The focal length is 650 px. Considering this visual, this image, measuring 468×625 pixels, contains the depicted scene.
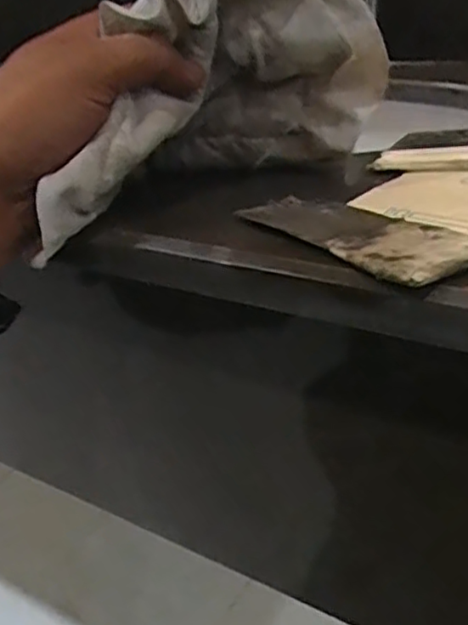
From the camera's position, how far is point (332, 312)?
226 millimetres

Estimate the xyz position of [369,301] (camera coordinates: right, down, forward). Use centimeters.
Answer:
(4.6, -0.4, 21.7)

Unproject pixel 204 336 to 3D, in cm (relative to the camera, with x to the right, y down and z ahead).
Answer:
(-2.7, 2.1, 58.5)

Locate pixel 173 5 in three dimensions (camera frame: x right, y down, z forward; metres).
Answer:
(-0.025, -0.129, 0.271)

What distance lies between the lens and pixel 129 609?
1064 millimetres

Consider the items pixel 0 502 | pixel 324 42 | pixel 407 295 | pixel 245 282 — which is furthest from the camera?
pixel 0 502

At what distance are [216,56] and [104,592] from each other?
101.9 centimetres

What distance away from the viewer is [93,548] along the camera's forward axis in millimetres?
1203

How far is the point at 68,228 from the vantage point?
28.0 cm

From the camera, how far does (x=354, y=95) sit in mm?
302

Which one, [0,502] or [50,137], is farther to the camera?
[0,502]

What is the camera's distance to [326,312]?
227mm

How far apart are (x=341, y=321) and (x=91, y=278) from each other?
194 mm

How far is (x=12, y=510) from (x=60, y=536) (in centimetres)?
12.7

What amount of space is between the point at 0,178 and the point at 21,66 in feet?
0.16

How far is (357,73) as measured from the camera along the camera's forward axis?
0.29m

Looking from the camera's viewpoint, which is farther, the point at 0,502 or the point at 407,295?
the point at 0,502

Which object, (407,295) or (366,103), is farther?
(366,103)

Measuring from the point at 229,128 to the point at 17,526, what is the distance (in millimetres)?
1137

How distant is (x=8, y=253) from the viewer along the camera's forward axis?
0.29 m

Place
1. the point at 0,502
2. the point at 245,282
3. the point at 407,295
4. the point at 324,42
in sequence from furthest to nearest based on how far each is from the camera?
the point at 0,502 → the point at 324,42 → the point at 245,282 → the point at 407,295

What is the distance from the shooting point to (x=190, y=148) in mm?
337

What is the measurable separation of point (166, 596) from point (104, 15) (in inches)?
38.68
